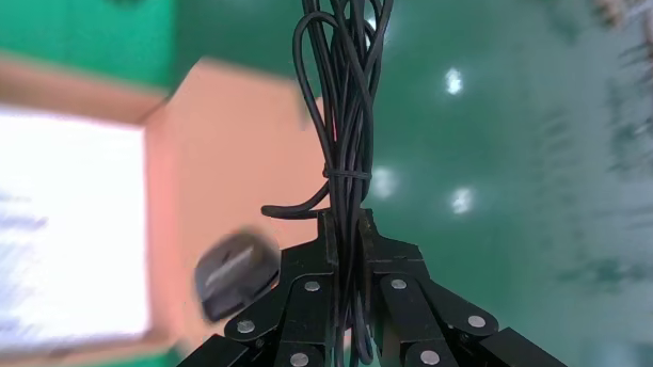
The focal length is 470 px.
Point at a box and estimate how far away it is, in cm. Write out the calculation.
Pixel: (98, 176)
Endpoints: (112, 361), (129, 84)
Span in the image = sqrt((129 - 112)^2 + (361 - 84)^2) = 278 px
Real span: about 26.3 cm
Distance from the camera = focal length * real span / span in the image = 470 * 26.3 / 278 = 44.5 cm
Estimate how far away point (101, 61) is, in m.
0.444
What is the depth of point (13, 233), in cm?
37.1
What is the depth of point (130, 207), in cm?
44.0
